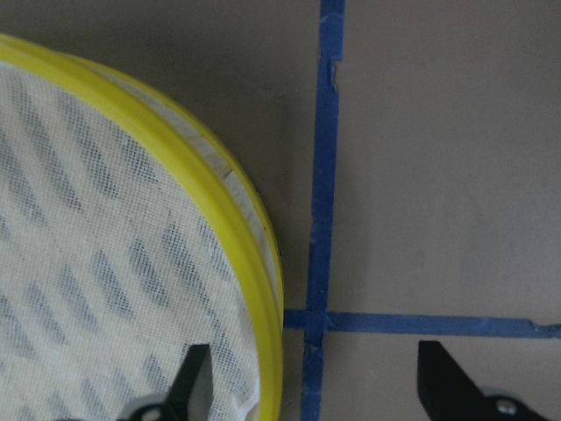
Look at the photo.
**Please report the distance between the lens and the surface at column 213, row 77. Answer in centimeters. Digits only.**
17.3

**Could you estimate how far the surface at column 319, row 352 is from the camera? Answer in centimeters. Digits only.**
19.9

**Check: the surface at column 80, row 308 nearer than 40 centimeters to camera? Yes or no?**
yes

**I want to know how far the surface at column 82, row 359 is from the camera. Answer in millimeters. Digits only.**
172

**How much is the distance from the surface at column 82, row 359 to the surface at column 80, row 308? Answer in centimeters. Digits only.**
2.3

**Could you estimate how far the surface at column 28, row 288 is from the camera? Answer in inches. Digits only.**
6.6

